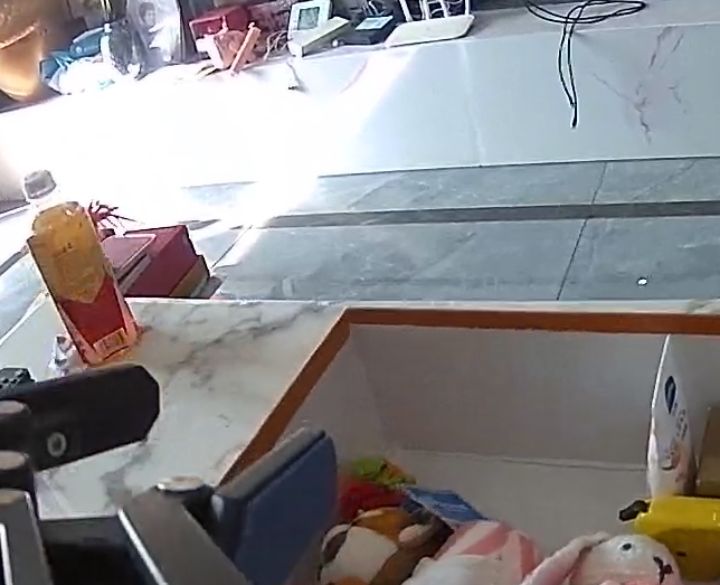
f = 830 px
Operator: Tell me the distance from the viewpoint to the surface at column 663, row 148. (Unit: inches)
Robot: 66.8 in
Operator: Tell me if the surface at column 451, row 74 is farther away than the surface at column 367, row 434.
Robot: yes
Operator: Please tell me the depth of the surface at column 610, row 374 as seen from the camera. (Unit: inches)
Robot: 17.6 in
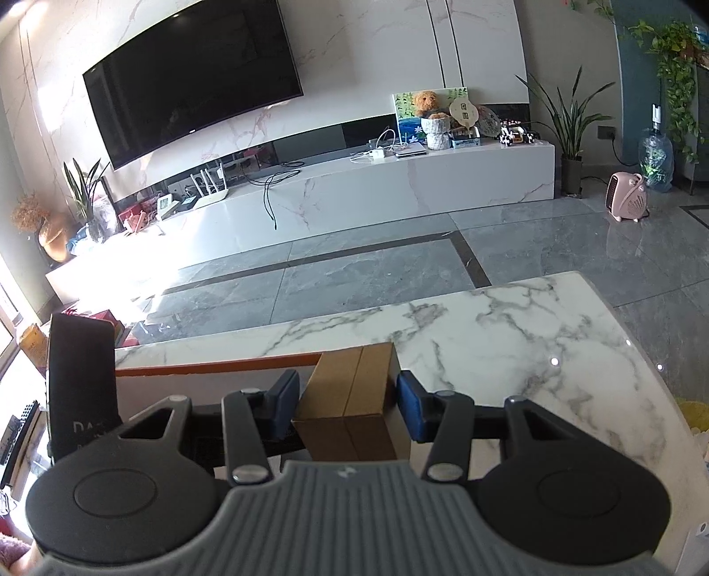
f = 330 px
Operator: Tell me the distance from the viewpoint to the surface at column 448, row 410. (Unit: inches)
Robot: 3.4 in
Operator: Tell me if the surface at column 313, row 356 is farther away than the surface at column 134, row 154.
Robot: no
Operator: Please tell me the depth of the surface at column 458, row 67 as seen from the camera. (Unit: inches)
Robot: 51.7 in
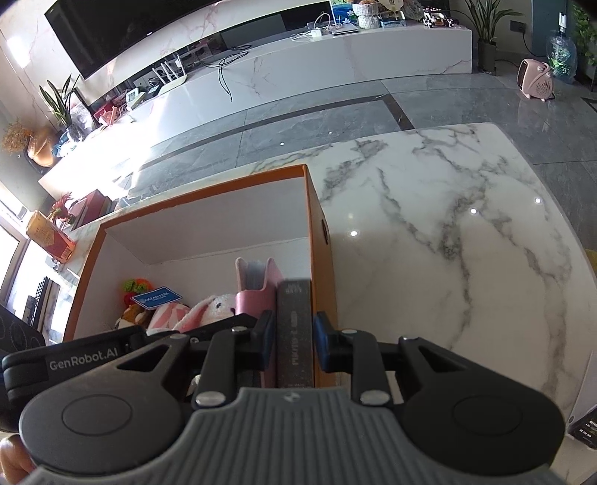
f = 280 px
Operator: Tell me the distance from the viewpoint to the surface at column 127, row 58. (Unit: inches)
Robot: 49.5 in
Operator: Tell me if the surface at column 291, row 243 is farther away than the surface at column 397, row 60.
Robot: no
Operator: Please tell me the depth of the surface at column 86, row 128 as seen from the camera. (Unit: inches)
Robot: 60.8 in
